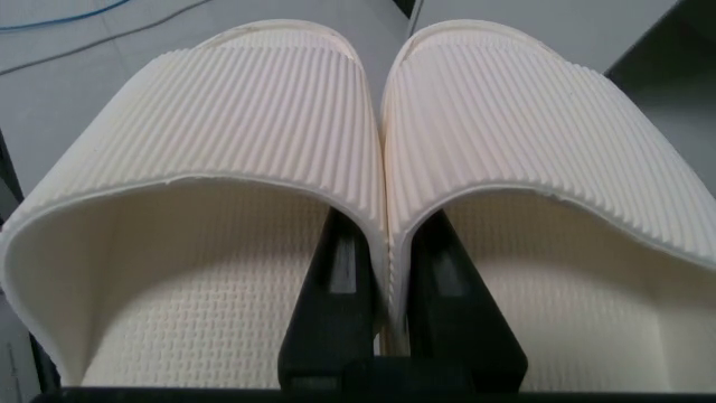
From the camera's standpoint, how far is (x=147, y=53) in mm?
732

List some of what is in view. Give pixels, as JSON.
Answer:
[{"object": "white slippers", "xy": [256, 146]}]
